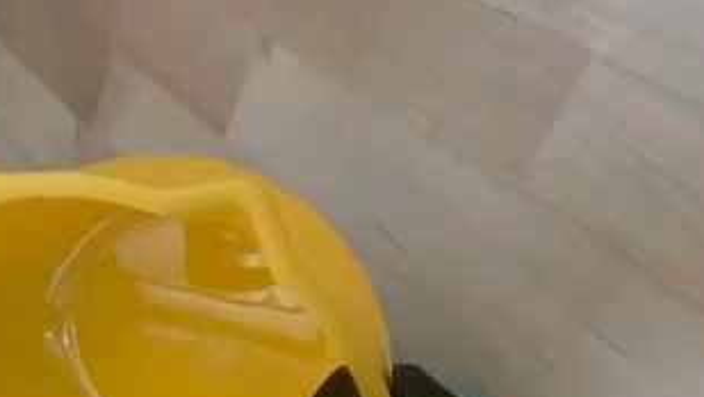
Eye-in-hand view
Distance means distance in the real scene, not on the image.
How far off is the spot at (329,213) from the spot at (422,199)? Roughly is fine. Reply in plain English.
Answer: Estimated: 4 cm.
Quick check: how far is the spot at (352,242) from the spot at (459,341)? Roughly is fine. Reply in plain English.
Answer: Approximately 6 cm.
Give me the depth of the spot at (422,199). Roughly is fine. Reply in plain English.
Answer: 25 cm from the camera.
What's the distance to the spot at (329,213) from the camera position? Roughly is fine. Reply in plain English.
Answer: I'd estimate 28 cm.
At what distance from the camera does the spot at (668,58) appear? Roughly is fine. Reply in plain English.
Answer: About 20 cm from the camera.
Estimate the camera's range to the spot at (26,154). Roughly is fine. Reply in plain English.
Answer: I'd say 44 cm.
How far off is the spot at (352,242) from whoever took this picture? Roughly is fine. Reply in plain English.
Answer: Roughly 27 cm from the viewpoint.
